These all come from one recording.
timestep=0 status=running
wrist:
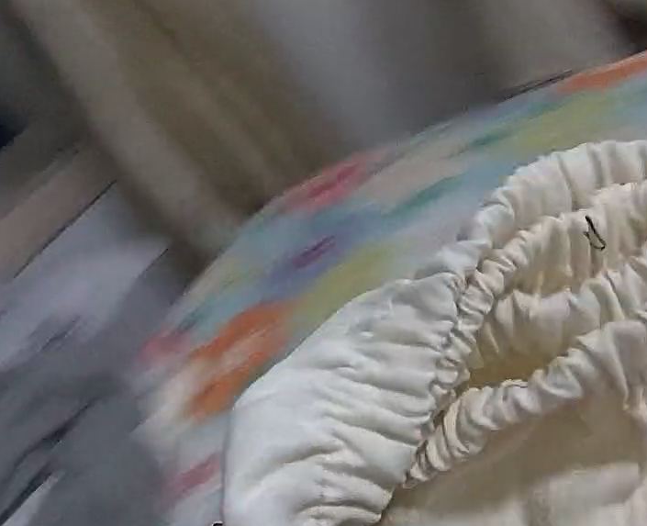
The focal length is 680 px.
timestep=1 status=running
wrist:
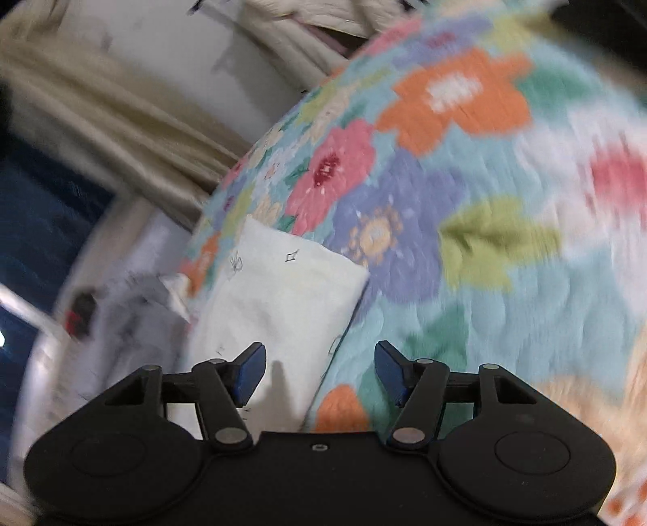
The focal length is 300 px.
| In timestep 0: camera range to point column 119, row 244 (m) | 1.250 |
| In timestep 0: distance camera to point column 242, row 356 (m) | 0.675 |
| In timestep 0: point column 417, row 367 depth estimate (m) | 0.143 |
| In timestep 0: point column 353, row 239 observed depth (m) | 0.750 |
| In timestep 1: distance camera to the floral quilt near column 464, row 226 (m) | 0.164 |
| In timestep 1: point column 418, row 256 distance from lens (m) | 0.184 |
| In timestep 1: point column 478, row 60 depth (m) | 0.212 |
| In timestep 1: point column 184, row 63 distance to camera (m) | 1.043 |
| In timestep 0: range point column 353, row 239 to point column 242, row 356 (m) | 0.180 |
